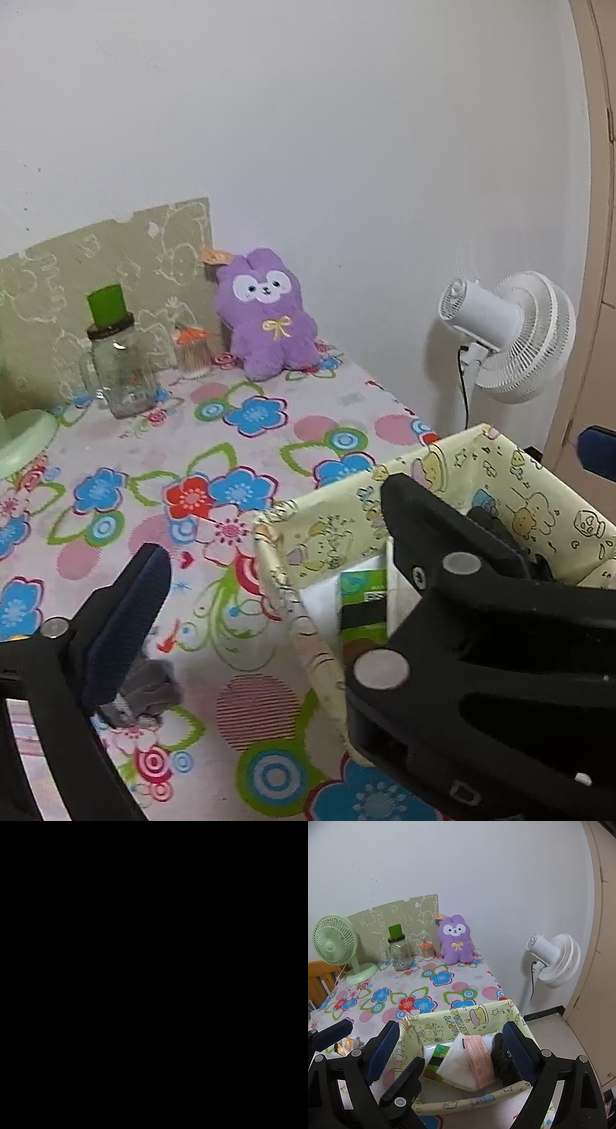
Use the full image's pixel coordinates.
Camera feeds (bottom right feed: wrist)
With the bin seen at 476,1019 as zero, what's the depth of the spot at pixel 333,922 in inches? Format: JSON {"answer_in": 3.5}
How far away from the viewer does the spot at pixel 449,1059 sit in inches? Format: JSON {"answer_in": 7.9}
Estimate how far from the lens the spot at pixel 439,1103 is. Answer in inches. Format: JSON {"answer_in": 4.5}
What's the camera depth reading for the spot at pixel 442,1074 in inches? Format: JSON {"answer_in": 7.1}
what depth is the spot at pixel 379,873 at
Answer in inches. Format: JSON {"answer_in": 18.1}
How far does the spot at pixel 515,935 lie from the point of view of this shot in inches? Format: JSON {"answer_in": 28.6}
what is distance of the spot at pixel 468,1019 to the camera
Answer in inches. Format: JSON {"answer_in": 9.7}
Please determine how far apart the bin seen at 476,1019 and the spot at pixel 333,922 are. Answer in inches. Format: JSON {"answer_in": 21.7}
